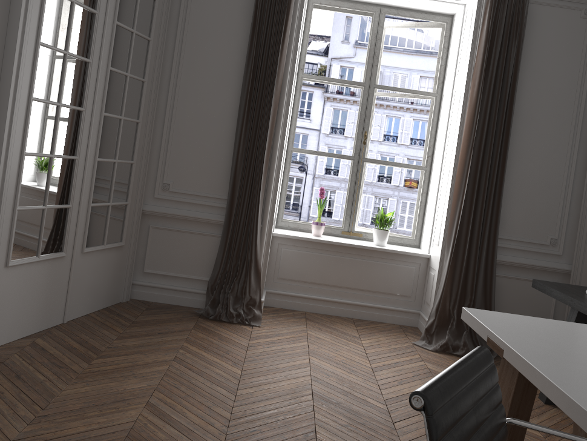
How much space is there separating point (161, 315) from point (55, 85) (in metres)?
1.96

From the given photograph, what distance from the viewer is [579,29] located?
448 centimetres

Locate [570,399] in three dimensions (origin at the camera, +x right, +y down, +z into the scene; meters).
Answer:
(0.85, 0.54, 1.68)

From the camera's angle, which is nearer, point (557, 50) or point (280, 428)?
point (280, 428)

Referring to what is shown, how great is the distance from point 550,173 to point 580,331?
2430 millimetres

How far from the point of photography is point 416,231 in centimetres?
533

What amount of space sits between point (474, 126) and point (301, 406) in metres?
2.70

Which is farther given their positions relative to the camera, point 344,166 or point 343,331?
point 344,166

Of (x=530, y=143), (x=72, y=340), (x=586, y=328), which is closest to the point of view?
(x=586, y=328)

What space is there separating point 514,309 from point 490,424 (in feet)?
12.1

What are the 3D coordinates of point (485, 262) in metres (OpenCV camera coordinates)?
(1.63, 0.36, 4.58)

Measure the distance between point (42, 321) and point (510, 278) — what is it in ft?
12.2

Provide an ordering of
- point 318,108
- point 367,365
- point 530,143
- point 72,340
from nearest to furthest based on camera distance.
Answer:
point 72,340, point 367,365, point 530,143, point 318,108

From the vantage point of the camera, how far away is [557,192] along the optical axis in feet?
15.2

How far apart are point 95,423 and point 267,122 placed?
8.75ft

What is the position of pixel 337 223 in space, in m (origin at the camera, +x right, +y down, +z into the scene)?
(0.68, 0.05, 8.23)

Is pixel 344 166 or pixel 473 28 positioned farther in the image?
pixel 344 166

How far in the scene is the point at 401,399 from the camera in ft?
11.1

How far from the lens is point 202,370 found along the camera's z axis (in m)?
3.40

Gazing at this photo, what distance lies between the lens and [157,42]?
432 centimetres

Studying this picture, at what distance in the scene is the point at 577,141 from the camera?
457 cm

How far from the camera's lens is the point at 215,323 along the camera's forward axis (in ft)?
14.3

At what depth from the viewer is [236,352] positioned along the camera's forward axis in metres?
3.79
